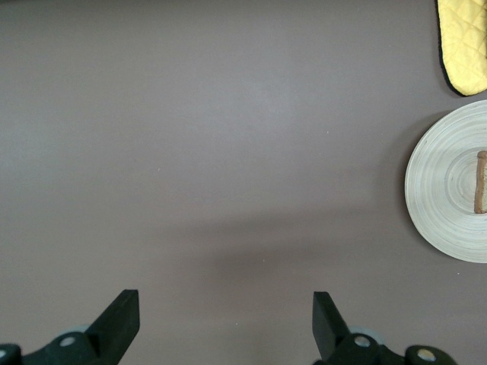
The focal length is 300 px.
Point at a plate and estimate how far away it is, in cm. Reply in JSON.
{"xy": [440, 182], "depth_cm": 55.0}
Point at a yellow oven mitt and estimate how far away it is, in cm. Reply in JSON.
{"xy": [462, 18], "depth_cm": 52.3}
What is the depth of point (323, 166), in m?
0.564
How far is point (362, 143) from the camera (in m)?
0.556
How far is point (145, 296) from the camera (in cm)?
60.7
